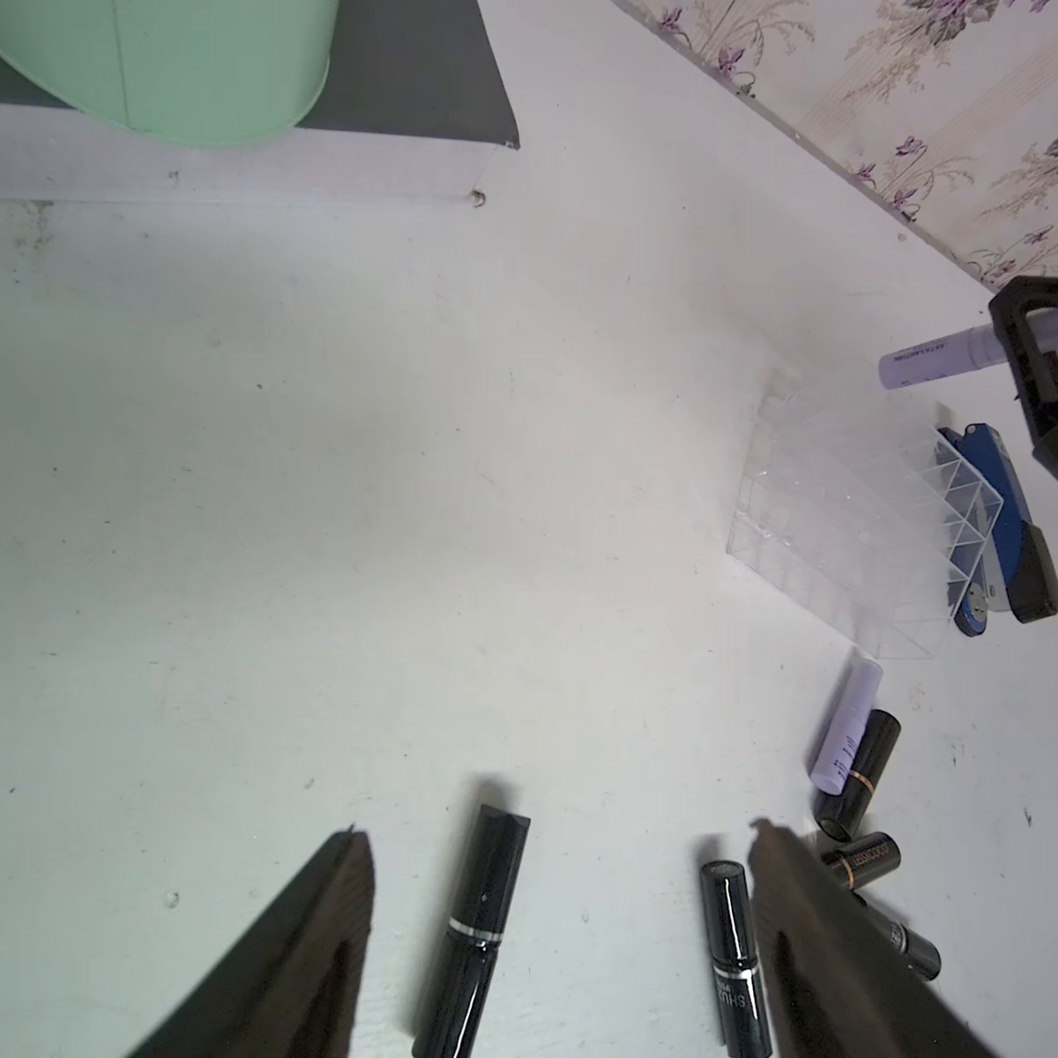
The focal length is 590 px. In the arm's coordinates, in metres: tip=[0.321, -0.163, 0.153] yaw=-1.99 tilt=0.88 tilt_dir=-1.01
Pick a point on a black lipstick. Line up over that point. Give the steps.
Black lipstick: at (473, 938)
Where the gripper would land: (342, 752)
Offset right in the picture ≈ 0.044 m
Offset up in the picture ≈ -0.059 m
Picture right, in the arm's axes = (cos(yaw), sin(yaw)) = (cos(-1.99), sin(-1.99)) = (-0.407, -0.913)
Picture up, in the arm's axes = (-sin(yaw), cos(yaw)) = (0.913, -0.407)
Move = offset right × picture right + offset up × picture up = 0.044 × (-0.407, -0.913) + (-0.059) × (0.913, -0.407) = (-0.072, -0.016) m
Target = tip + move = (0.321, -0.163) + (-0.072, -0.016) = (0.249, -0.179) m
Length of the move = √((-0.072)² + (-0.016)²) = 0.074 m
Lined up before moving (within 0.02 m)? 0.074 ≥ 0.02, so no
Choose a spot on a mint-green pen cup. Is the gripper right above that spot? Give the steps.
Mint-green pen cup: at (191, 71)
Where the gripper would land: (342, 752)
Offset right in the picture ≈ -0.069 m
Offset up in the picture ≈ 0.179 m
Picture right, in the arm's axes = (cos(yaw), sin(yaw)) = (cos(-1.99), sin(-1.99)) = (-0.407, -0.913)
Picture up, in the arm's axes = (-sin(yaw), cos(yaw)) = (0.913, -0.407)
Move = offset right × picture right + offset up × picture up = -0.069 × (-0.407, -0.913) + 0.179 × (0.913, -0.407) = (0.192, -0.010) m
Target = tip + move = (0.321, -0.163) + (0.192, -0.010) = (0.513, -0.173) m
Length of the move = √(0.192² + (-0.010)²) = 0.192 m
Lined up (within 0.02 m)? 0.192 ≥ 0.02, so no
